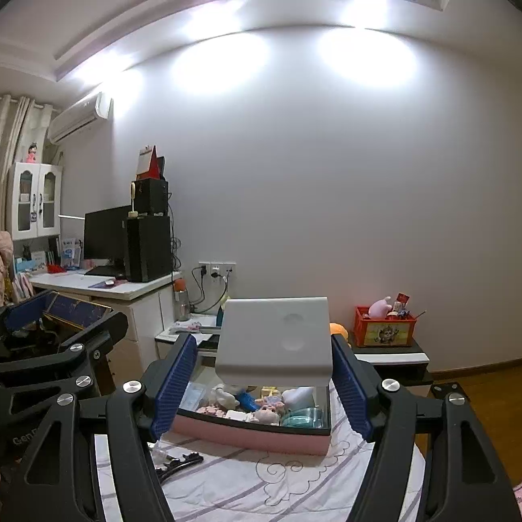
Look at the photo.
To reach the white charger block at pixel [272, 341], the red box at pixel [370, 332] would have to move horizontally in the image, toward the left.
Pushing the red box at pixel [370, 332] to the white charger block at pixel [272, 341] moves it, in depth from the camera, closer
